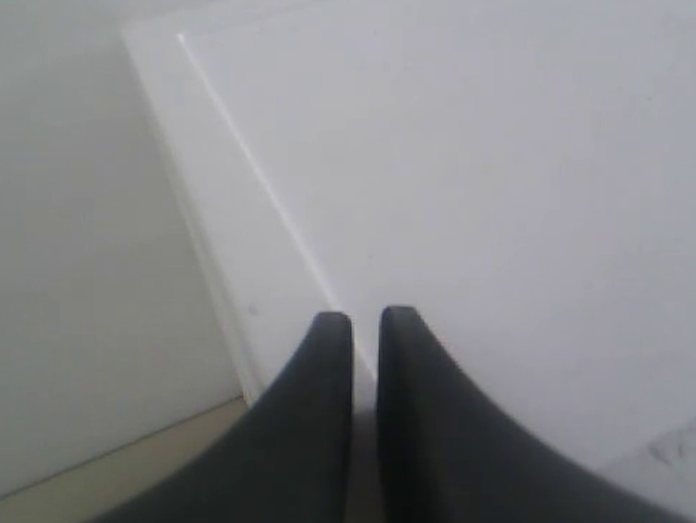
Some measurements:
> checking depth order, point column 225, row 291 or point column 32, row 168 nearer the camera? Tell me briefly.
Point column 225, row 291 sits closer.
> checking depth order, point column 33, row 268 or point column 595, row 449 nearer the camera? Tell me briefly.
Point column 595, row 449 sits closer.
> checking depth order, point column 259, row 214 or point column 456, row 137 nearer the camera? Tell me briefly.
Point column 259, row 214 sits closer.
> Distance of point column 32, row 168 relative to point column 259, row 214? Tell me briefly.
Straight line: 5.7 inches.
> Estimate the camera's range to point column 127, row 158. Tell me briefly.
The camera is 11.5 inches from point column 127, row 158.
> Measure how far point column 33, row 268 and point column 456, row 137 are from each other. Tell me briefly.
7.6 inches or so.
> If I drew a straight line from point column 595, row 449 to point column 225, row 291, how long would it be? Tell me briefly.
Roughly 3.2 inches in a straight line.
